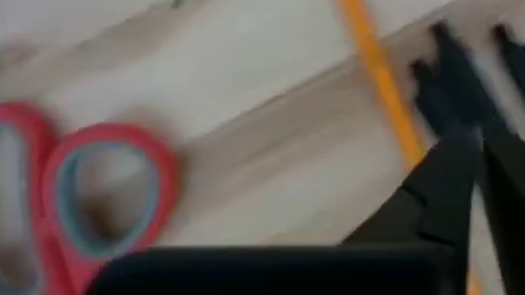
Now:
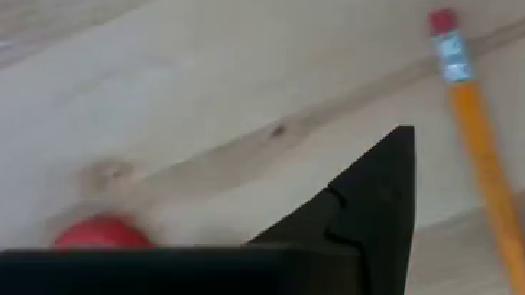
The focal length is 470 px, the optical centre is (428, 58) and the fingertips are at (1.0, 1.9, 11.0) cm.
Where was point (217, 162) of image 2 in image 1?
[121, 35]
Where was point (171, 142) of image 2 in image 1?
[73, 22]
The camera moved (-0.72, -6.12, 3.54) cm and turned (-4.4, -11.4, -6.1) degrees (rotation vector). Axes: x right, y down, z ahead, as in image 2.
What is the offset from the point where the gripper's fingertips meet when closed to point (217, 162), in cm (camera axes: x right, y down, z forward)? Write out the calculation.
In image 1: (121, 35)
Lens distortion: small
Without the rotation = (121, 35) rotated by (4.4, 11.4, 6.1) degrees = (244, -22)
Disparity in y = -22 - 162 = -184 px
Pixels from centre = -22 - 58 = -80 px
Depth = (focal length * move down - pixels from centre * move ahead) / disparity = (470 * (-6.12) - (-80) * 3.54) / (-184) = (-2876.4 - (-283.2)) / (-184) = -2593.2 / (-184) = 14.1 cm
Right of the camera = (x - centre x) * depth / focal length = (217 - 428) * 14.1 / 470 = -6.3 cm
Down from the camera = (y - centre y) * depth / focal length = (162 - 58) * 14.1 / 470 = 3.1 cm
From the fingertips = (right, down, depth) - fingertips = (-6.3, 3.1, 14.1) - (1.0, 1.9, 11.0) = (-7.3, 1.2, 3.1) cm
Would the fingertips close on that exact spot? no
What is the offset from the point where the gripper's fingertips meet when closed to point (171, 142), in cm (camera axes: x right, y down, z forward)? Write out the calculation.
In image 1: (73, 22)
Lens distortion: small
Without the rotation = (73, 22) rotated by (4.4, 11.4, 6.1) degrees = (206, -37)
Disparity in y = -37 - 142 = -179 px
Pixels from centre = -37 - 58 = -95 px
Depth = (focal length * move down - pixels from centre * move ahead) / disparity = (470 * (-6.12) - (-95) * 3.54) / (-179) = (-2876.4 - (-336.3)) / (-179) = -2540.1 / (-179) = 14.2 cm
Right of the camera = (x - centre x) * depth / focal length = (171 - 428) * 14.2 / 470 = -7.8 cm
Down from the camera = (y - centre y) * depth / focal length = (142 - 58) * 14.2 / 470 = 2.5 cm
From the fingertips = (right, down, depth) - fingertips = (-7.8, 2.5, 14.2) - (1.0, 1.9, 11.0) = (-8.8, 0.6, 3.2) cm
Would the fingertips close on that exact spot? no
